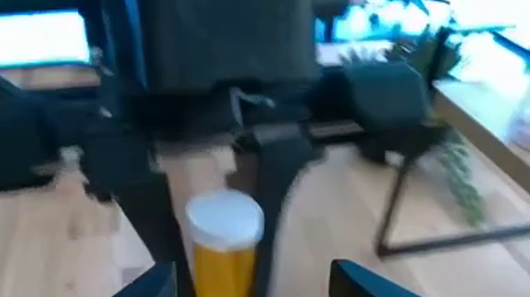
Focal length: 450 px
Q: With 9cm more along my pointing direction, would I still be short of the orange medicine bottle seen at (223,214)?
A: no
